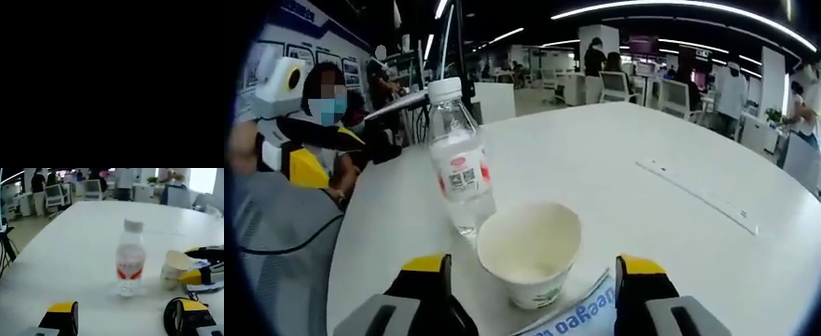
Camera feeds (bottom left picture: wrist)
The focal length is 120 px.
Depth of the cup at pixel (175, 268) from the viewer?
Approximately 9.1 inches.

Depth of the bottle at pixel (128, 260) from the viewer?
Approximately 8.0 inches.

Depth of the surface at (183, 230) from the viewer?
Approximately 22.2 inches.

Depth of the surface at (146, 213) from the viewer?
Approximately 29.8 inches.

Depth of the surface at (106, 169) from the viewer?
Approximately 107.4 inches.

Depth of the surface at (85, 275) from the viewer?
Approximately 12.8 inches.

